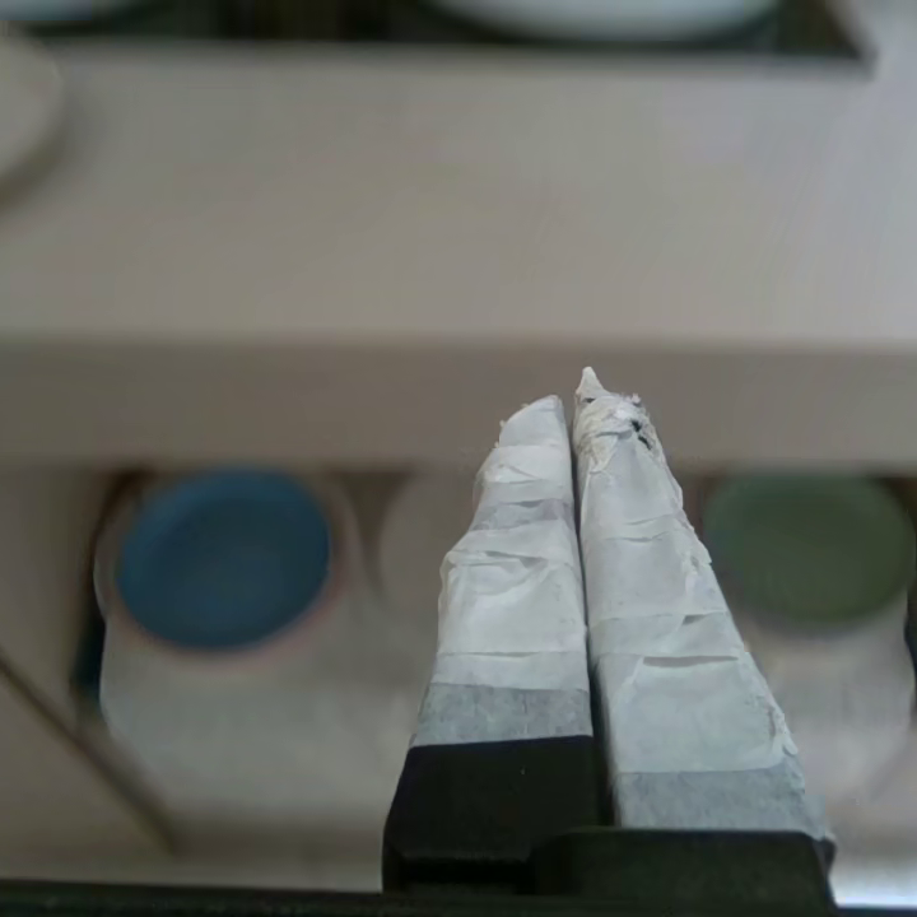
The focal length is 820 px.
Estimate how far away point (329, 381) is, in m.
0.38
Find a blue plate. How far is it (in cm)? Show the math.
Pixel: (219, 559)
Edges: (117, 560), (330, 560)
Size in the image = 330 - 117 = 213 px
Actual size: about 19.2 cm
Distance = focal length * actual size / size in the image = 820 * 19.2 / 213 = 73.9 cm
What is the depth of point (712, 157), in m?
0.47
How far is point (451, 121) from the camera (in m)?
0.48
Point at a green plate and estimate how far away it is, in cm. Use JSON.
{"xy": [810, 547], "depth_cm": 79.7}
